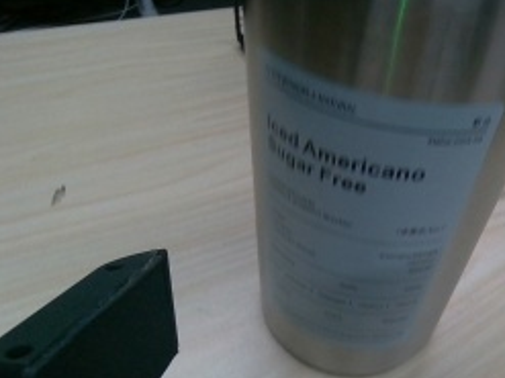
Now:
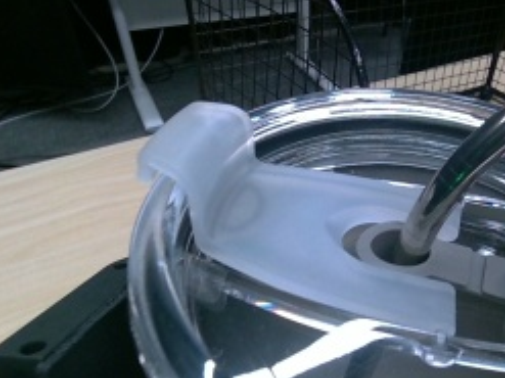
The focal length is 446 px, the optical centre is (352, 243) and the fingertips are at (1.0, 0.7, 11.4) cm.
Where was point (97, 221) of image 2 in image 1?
[132, 76]
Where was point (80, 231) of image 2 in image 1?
[117, 82]
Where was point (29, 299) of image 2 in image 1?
[74, 126]
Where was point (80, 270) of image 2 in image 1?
[119, 110]
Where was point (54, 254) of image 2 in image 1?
[93, 96]
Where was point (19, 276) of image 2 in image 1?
[63, 110]
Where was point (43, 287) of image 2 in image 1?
[86, 118]
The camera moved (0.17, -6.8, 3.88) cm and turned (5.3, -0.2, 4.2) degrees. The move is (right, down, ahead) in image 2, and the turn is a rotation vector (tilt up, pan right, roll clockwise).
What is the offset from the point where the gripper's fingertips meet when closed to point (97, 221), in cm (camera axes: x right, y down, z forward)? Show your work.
Same point in image 1: (132, 76)
Lens distortion: small
Corrected for the turn = (132, 76) rotated by (-5.3, 0.2, -4.2) degrees = (130, 138)
Disparity in y = 138 - 221 = -83 px
Pixels from centre = 138 - 243 = -105 px
Depth = (focal length · move down - pixels from centre · move ahead) / disparity = (446 · (-6.8) - (-105) · 3.88) / (-83) = (-3032.8 - (-407.4)) / (-83) = -2625.4 / (-83) = 31.6 cm
Right of the camera = (x - centre x) · depth / focal length = (97 - 352) · 31.6 / 446 = -18.1 cm
Down from the camera = (y - centre y) · depth / focal length = (221 - 243) · 31.6 / 446 = -1.6 cm
From the fingertips = (right, down, depth) - fingertips = (-18.1, -1.6, 31.6) - (1.0, 0.7, 11.4) = (-19.1, -2.3, 20.2) cm
If I closed now, would that point be between the fingertips? no
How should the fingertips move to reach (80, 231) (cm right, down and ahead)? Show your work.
Same point in image 1: (117, 82)
Lens distortion: small
Corrected for the turn = (117, 82) rotated by (-5.3, 0.2, -4.2) degrees = (116, 144)
Disparity in y = 144 - 231 = -87 px
Pixels from centre = 144 - 243 = -99 px
Depth = (focal length · move down - pixels from centre · move ahead) / disparity = (446 · (-6.8) - (-99) · 3.88) / (-87) = (-3032.8 - (-384.12)) / (-87) = -2648.68 / (-87) = 30.4 cm
Right of the camera ≈ -18.7 cm
Down from the camera ≈ -0.8 cm
From the fingertips = (right, down, depth) - fingertips = (-18.7, -0.8, 30.4) - (1.0, 0.7, 11.4) = (-19.7, -1.5, 19.0) cm
If I closed now, would that point be between the fingertips? no
